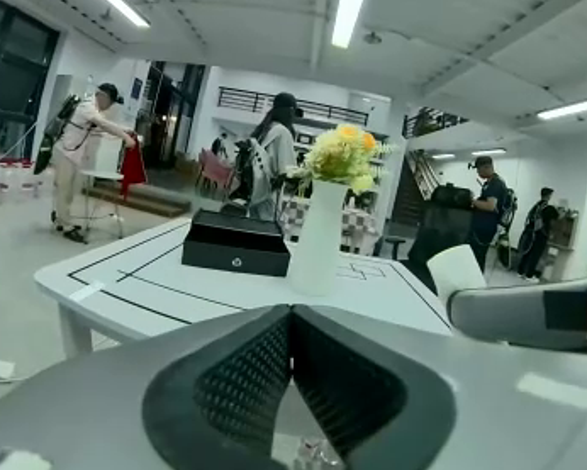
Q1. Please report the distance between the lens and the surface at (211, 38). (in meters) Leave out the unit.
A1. 3.178

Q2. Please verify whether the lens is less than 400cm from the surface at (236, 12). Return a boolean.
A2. true

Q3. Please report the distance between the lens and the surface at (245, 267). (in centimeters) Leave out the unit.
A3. 56.9

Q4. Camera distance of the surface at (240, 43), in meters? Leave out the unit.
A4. 3.250

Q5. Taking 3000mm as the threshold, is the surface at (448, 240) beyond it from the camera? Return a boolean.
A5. false

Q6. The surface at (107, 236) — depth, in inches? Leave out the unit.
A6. 94.4

